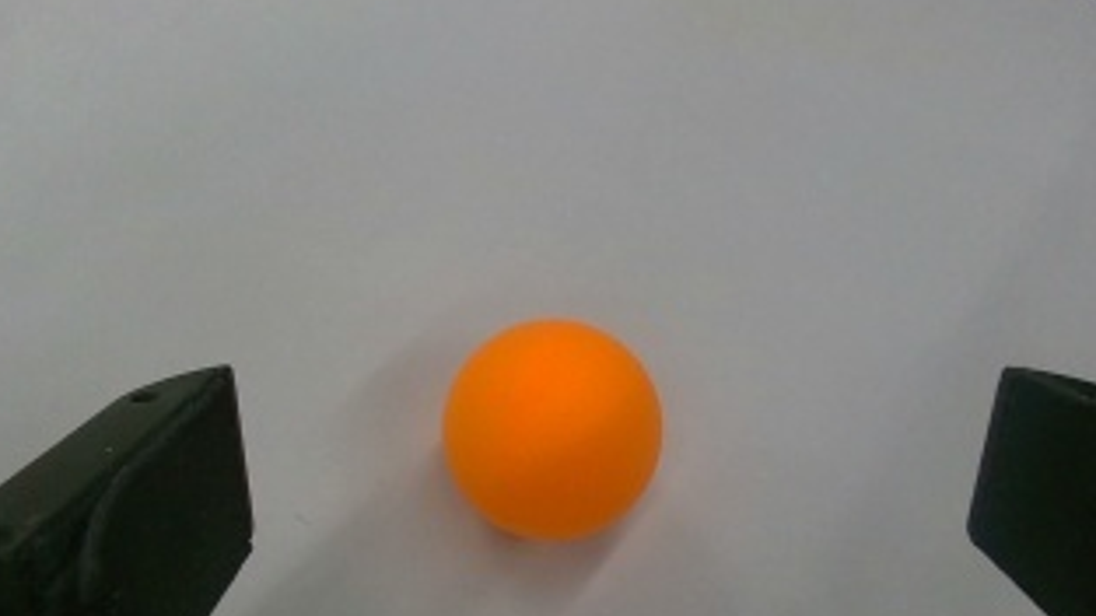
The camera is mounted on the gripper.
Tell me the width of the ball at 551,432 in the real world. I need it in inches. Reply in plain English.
In reality, the ball at 551,432 is 1.5 inches wide.

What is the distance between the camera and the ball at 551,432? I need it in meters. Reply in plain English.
The camera sees the ball at 551,432 at a depth of 0.129 meters.

